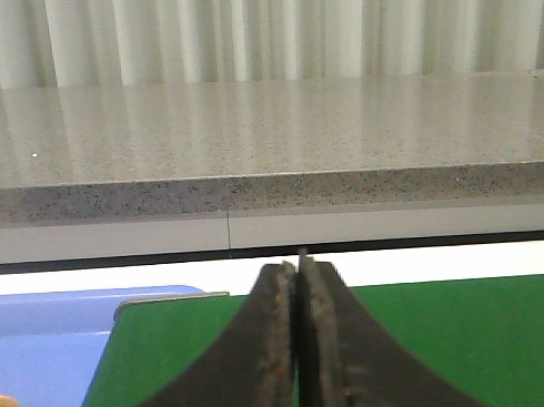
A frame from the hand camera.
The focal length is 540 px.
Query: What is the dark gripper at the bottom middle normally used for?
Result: It is used for grasping and holding objects.
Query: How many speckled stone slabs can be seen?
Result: There is one speckled stone slab.
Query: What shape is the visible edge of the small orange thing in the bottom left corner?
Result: Curved
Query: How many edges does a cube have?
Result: Twelve edges
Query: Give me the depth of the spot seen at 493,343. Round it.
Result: 13 in
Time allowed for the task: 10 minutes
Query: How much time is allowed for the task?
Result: 10 minutes
